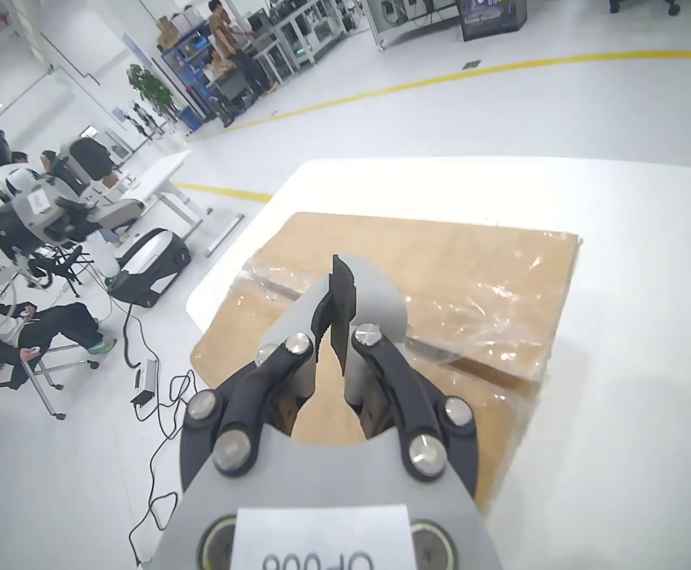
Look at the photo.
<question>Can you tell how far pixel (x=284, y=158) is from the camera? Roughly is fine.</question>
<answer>About 2.5 meters</answer>
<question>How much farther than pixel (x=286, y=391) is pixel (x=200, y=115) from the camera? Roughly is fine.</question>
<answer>About 4.8 meters</answer>
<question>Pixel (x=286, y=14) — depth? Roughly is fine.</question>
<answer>About 3.8 meters</answer>
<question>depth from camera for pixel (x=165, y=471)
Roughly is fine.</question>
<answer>About 1.2 meters</answer>
